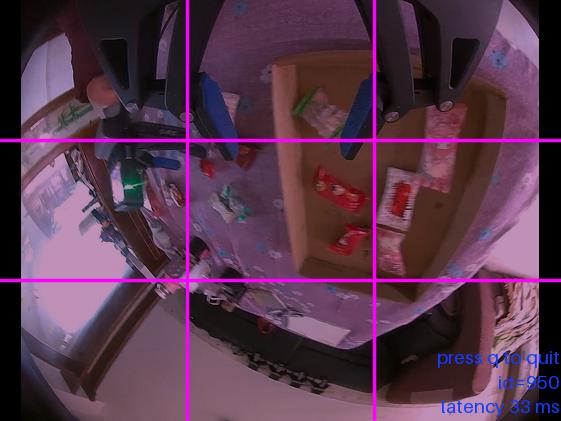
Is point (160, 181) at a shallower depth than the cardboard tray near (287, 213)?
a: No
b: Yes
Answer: a
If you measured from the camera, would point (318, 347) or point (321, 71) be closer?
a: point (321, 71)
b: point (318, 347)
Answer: a
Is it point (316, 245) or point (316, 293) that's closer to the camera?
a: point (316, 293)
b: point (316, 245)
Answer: b
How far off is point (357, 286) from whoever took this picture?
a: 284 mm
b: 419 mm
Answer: a
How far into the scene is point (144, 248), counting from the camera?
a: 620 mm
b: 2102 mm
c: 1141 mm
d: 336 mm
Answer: c
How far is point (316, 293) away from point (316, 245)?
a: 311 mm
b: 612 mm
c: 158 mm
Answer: c
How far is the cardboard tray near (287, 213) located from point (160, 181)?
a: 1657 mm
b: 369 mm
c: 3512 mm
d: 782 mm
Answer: b
